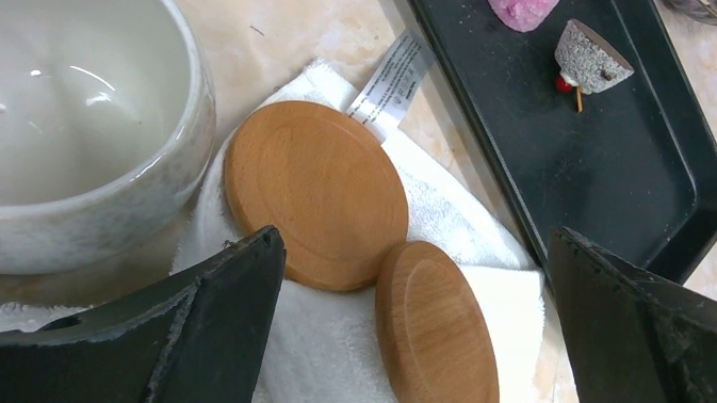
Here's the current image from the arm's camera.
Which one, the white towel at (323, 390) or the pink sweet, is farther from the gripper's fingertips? The pink sweet.
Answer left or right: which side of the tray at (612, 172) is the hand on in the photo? Left.
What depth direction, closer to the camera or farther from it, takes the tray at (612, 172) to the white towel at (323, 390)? Closer.
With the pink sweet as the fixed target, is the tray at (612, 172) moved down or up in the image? Up.
